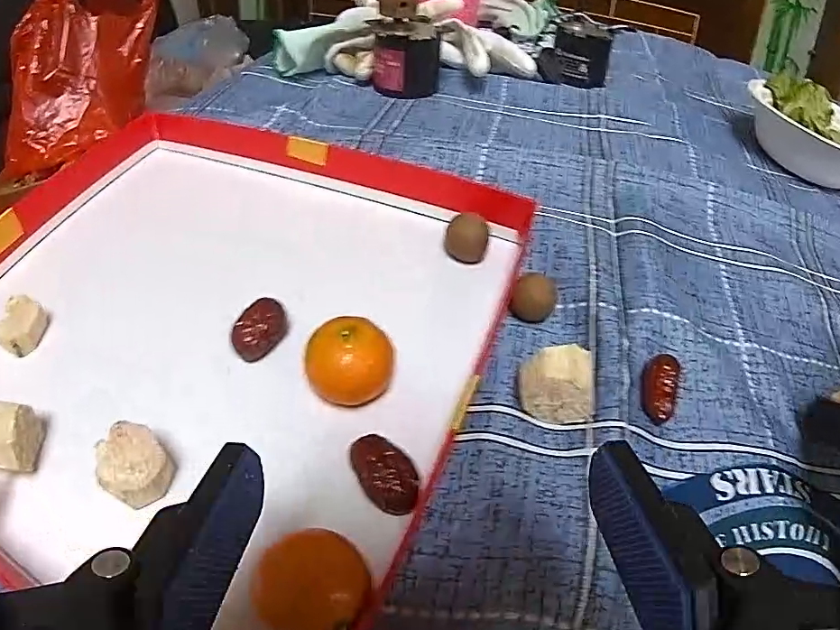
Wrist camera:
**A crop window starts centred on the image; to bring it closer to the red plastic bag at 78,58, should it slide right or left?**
Left.

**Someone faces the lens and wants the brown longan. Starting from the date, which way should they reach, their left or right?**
Right.

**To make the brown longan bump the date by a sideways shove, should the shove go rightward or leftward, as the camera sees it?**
Rightward.

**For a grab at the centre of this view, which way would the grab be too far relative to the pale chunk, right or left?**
Left.

